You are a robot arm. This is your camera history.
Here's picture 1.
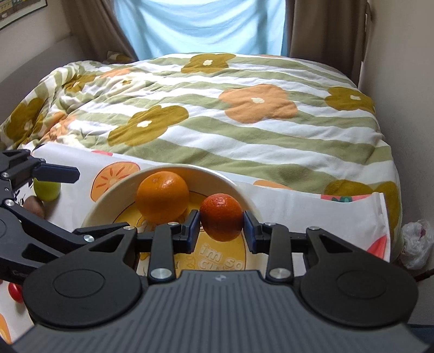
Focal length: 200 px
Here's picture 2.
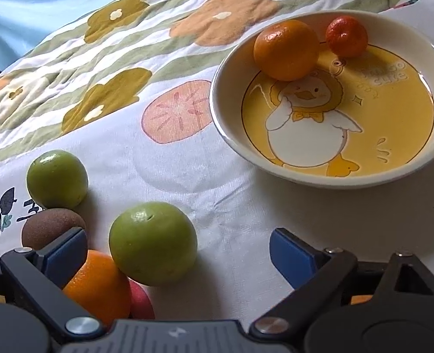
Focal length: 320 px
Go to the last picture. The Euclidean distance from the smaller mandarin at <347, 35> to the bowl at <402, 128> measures 9.6 cm.
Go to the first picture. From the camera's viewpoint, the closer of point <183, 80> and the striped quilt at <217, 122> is the striped quilt at <217, 122>.
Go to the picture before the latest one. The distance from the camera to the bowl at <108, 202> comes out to 21.5 cm.
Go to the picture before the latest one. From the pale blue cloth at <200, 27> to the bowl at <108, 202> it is 144.3 cm.
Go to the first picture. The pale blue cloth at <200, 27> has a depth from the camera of 120.7 cm.
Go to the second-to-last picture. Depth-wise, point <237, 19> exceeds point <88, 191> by 85.3 cm.
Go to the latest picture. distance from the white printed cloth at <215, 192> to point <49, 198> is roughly 13.6 cm
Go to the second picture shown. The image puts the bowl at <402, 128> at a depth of 20.9 cm.
